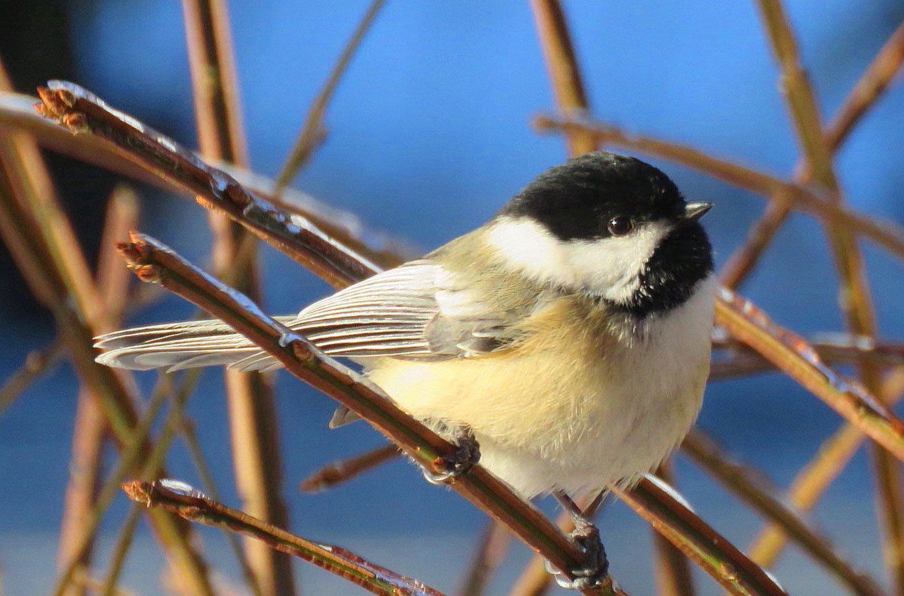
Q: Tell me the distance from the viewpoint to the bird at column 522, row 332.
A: Roughly 24.9 centimeters from the viewpoint.
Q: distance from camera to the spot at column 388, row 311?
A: Roughly 25.9 centimeters.
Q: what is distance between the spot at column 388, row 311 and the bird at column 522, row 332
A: Around 2.7 centimeters.
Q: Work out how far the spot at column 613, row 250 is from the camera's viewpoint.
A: 25.1 centimeters, roughly.
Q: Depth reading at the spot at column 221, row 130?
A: It's about 27.9 centimeters away.
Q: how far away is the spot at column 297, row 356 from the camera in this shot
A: Its depth is about 16.6 centimeters.
